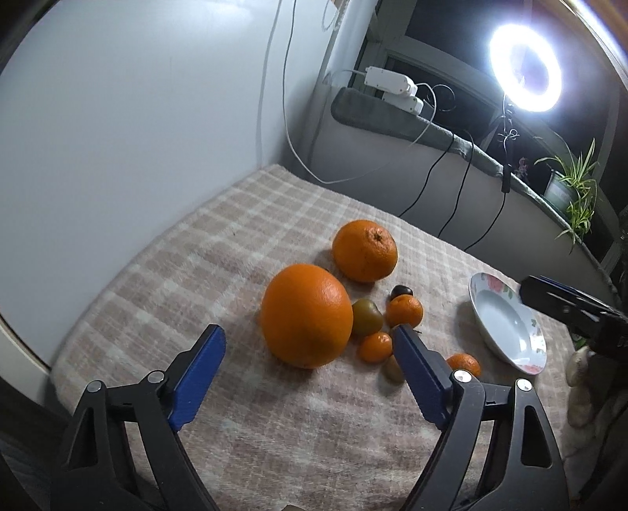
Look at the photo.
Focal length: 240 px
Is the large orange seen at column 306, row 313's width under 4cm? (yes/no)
No.

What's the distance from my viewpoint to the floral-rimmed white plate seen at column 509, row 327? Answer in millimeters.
262mm.

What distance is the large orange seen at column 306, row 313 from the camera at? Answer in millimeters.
142mm.

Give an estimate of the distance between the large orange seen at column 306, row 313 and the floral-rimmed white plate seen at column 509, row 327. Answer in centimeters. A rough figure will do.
34cm.

